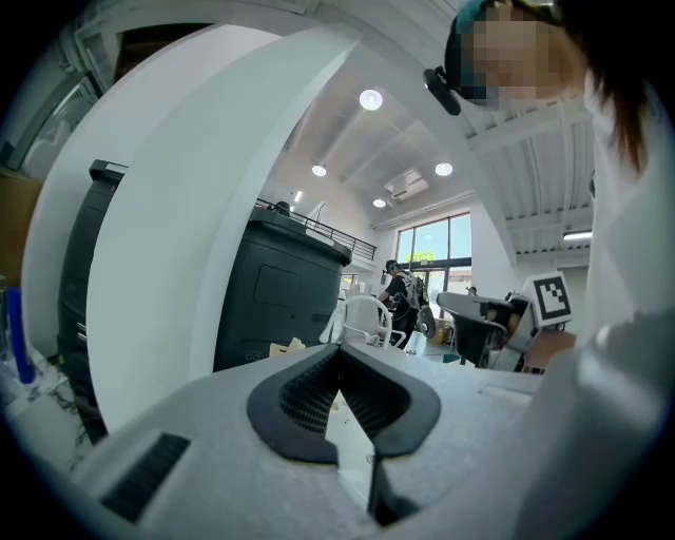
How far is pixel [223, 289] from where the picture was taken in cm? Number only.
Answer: 34.9
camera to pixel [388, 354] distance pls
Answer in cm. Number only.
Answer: 8.7
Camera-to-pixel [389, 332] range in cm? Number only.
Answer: 49.1
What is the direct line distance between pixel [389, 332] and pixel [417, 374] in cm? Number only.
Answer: 48.0
